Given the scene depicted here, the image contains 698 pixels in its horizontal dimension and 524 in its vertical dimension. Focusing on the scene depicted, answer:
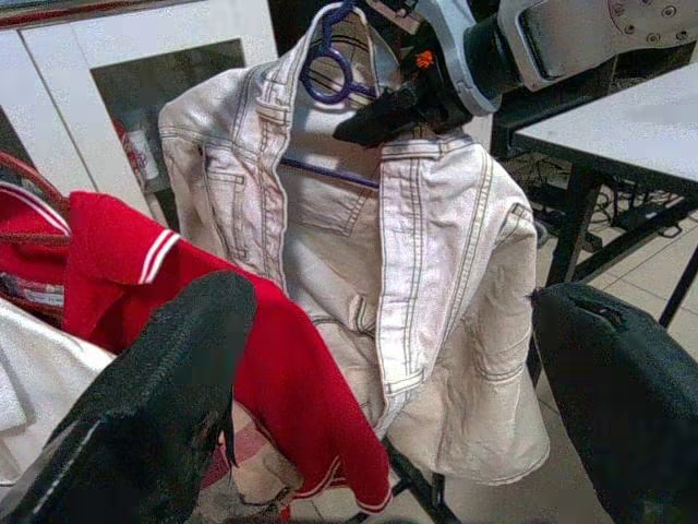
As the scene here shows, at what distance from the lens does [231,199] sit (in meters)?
0.38

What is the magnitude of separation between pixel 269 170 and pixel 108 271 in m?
0.15

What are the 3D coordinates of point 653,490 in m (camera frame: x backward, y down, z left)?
(-0.062, 0.032, -0.042)

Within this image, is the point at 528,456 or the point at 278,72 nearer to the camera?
the point at 278,72

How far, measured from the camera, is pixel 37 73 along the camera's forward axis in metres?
0.60

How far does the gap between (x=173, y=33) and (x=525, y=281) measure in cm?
63.4

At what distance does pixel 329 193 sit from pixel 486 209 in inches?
5.51

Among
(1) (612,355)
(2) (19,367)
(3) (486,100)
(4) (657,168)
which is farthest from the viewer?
(4) (657,168)

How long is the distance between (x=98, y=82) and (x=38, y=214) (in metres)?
0.46

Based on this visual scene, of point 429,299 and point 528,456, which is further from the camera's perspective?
point 528,456

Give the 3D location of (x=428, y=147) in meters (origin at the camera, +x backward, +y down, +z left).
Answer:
(-0.298, -0.078, -0.051)

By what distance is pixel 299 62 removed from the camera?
0.30 meters

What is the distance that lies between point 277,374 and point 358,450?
0.07 meters

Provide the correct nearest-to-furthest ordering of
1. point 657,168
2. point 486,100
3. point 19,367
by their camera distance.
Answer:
1. point 19,367
2. point 486,100
3. point 657,168

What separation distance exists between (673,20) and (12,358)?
33.5 cm

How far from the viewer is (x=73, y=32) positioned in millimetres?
599

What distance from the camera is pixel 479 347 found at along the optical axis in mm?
451

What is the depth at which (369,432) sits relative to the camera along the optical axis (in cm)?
26.9

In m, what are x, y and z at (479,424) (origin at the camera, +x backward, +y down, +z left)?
(-0.502, 0.184, -0.144)

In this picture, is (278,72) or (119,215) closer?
(119,215)

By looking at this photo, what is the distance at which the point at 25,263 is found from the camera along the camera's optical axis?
28.3cm

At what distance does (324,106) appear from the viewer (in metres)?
0.34

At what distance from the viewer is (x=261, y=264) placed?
0.39 meters
